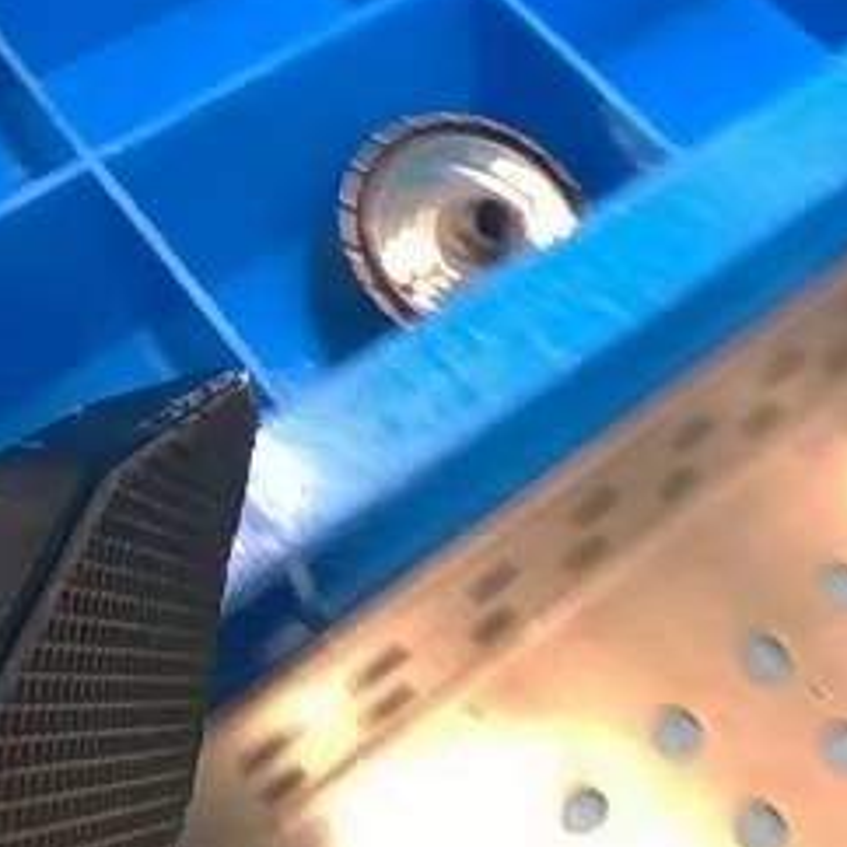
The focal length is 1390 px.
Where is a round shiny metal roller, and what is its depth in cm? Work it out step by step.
Pixel: (453, 194)
Edges: (349, 255), (538, 148)
Size in pixels = √((538 − 349)² + (255 − 148)²) = 217 px
Physical size ≈ 3.1 cm
Distance = focal length × physical size ÷ size in pixels = 1390 × 3.1 ÷ 217 = 19.9 cm
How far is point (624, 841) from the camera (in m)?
0.17
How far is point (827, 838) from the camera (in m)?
0.18
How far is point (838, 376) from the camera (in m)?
0.21
